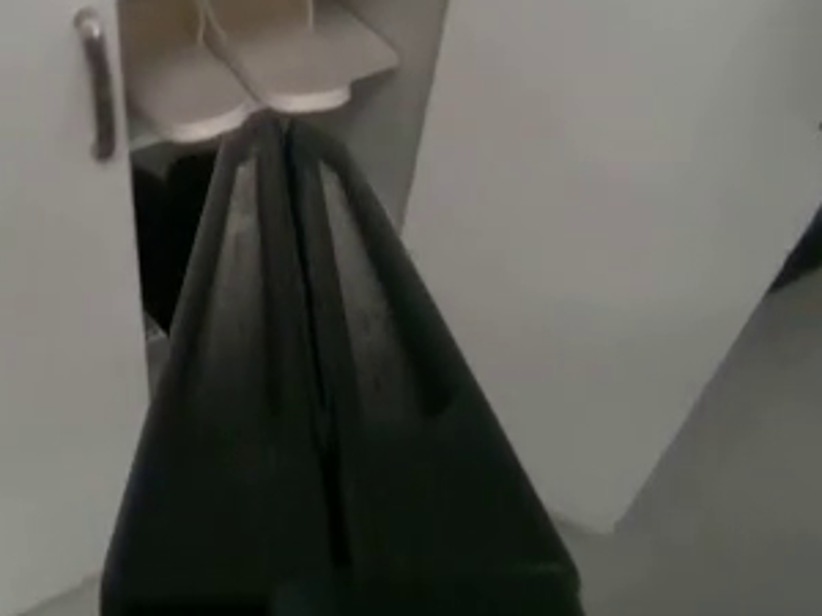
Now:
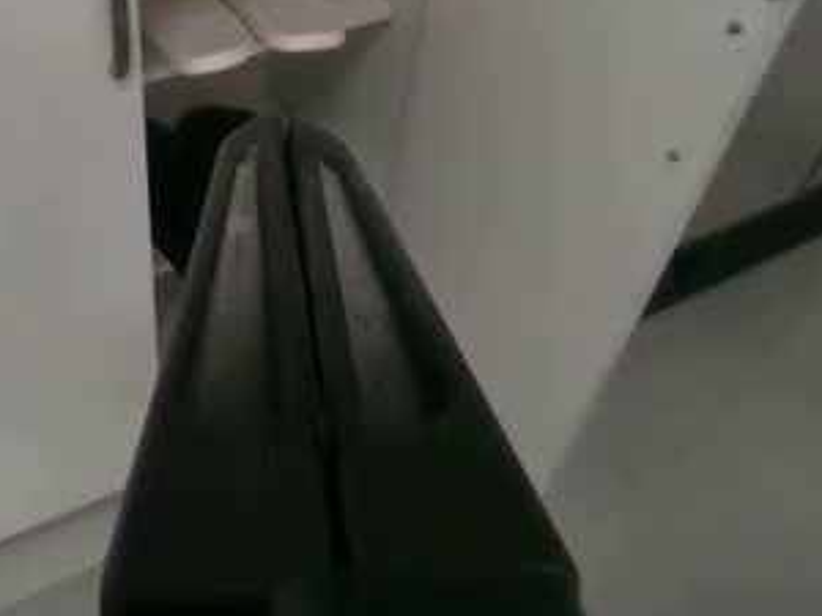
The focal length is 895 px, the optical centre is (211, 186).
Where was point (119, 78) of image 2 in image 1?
[103, 157]
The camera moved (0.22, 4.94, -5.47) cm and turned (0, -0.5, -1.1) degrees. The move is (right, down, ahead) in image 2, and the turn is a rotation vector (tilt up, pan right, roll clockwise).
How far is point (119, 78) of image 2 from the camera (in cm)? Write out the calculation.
Match in image 1: (103, 157)
Lens distortion: small
With the camera's turn undone = (103, 157) rotated by (0, 0.5, 1.1) degrees = (111, 155)
Parallax in y = 155 - 78 = 77 px
Pixels from centre = 155 - 186 = -31 px
Depth = (focal length · move down - pixels from centre · move ahead) / parallax = (895 · 4.94 - (-31) · (-5.47)) / 77 = (4421.3 - 169.57) / 77 = 4251.73 / 77 = 55.2 cm
